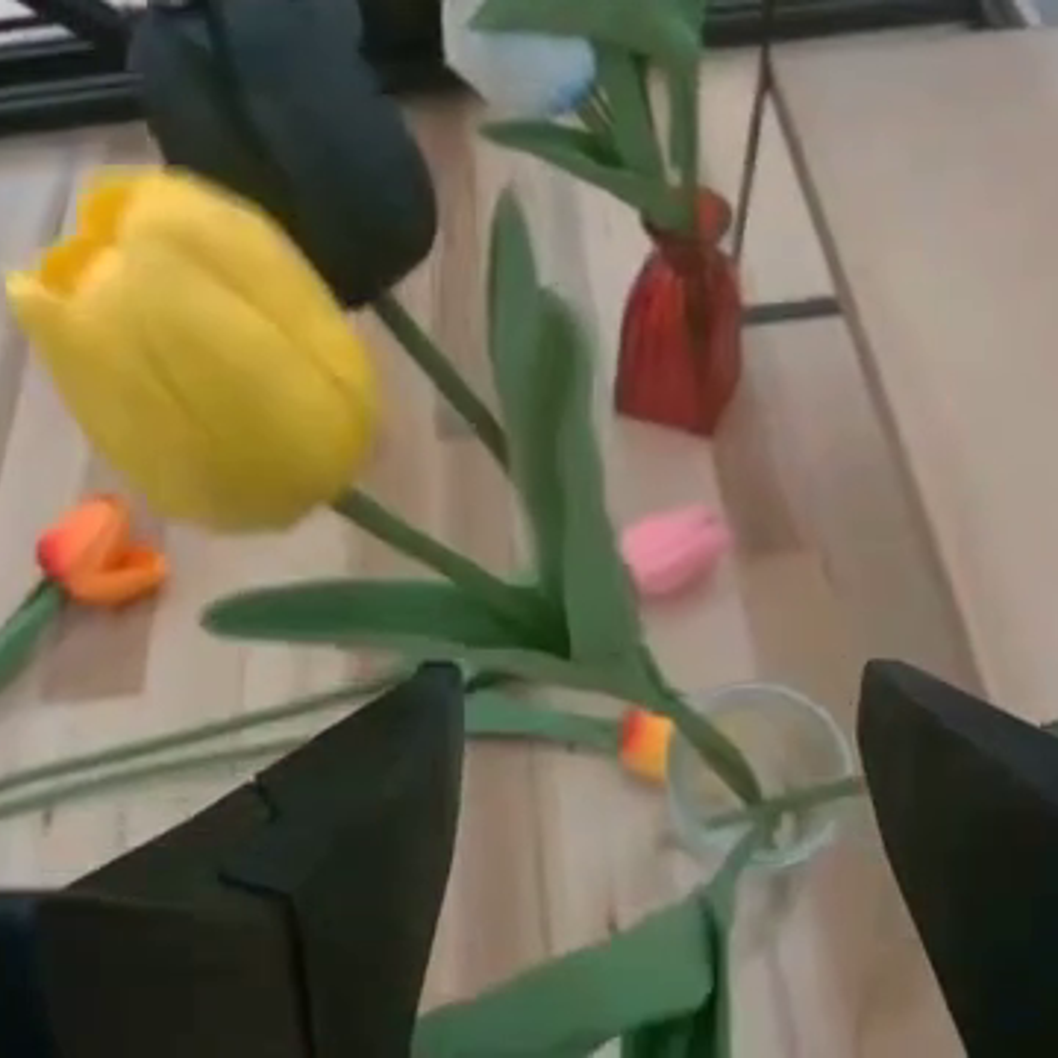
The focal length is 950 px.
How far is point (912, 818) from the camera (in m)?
0.093
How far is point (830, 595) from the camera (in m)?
0.413
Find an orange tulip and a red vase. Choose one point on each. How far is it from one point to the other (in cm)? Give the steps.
Orange tulip: pixel (104, 568), depth ~ 41.9 cm
Red vase: pixel (677, 357), depth ~ 43.4 cm
Difference in the image plane ~ 27.2 cm
Depth difference = 43.4 - 41.9 = 1.5 cm
Distance = sqrt(difference in the image plane**2 + depth difference**2) = sqrt(27.2**2 + 1.5**2) = 27.2 cm
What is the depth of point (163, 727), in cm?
40.1
